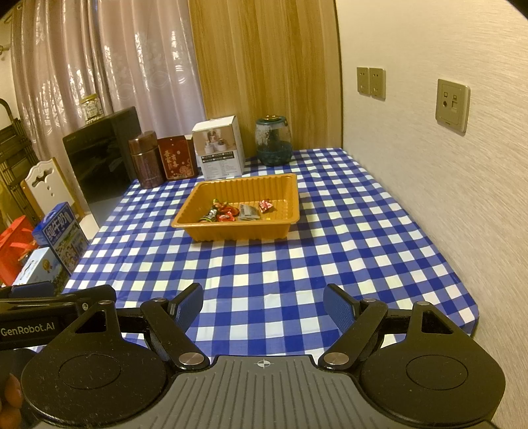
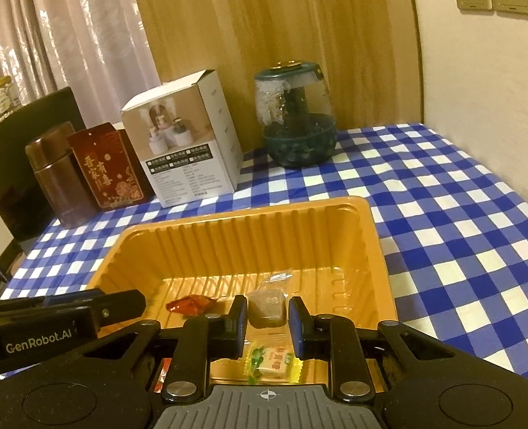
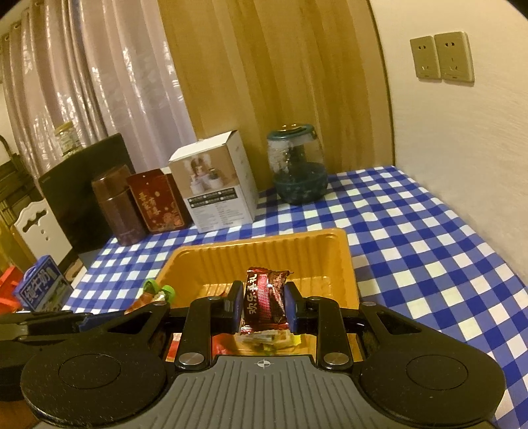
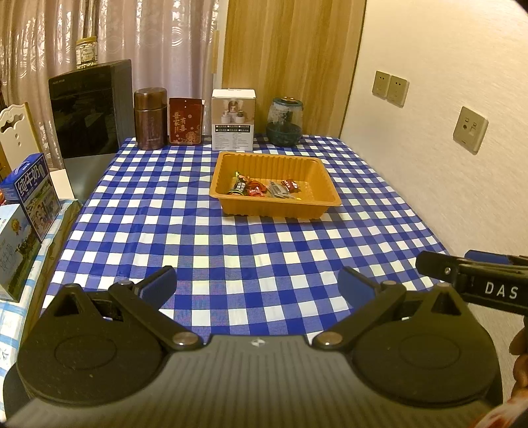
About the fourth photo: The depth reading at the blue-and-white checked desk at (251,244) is 18.5 inches.
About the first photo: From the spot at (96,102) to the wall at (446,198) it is 53.2 inches.
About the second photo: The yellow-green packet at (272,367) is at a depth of 8.0 inches.
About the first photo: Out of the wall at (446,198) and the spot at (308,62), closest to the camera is the wall at (446,198).
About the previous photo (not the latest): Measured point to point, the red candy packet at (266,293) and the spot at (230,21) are 23.3 inches apart.
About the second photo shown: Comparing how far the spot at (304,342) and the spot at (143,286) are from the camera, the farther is the spot at (143,286).
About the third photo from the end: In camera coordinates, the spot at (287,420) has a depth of 1.8 inches.
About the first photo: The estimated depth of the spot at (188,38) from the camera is 47.9 inches.
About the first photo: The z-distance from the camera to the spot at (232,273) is 18.4 inches.
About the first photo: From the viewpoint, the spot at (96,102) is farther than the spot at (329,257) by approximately 15.2 inches.
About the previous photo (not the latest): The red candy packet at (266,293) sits 5.3 inches from the camera.
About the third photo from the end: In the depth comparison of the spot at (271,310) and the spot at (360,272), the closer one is the spot at (271,310).
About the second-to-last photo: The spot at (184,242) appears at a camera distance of 21.2 inches.
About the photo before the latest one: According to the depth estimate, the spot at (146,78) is 45.9 inches from the camera.
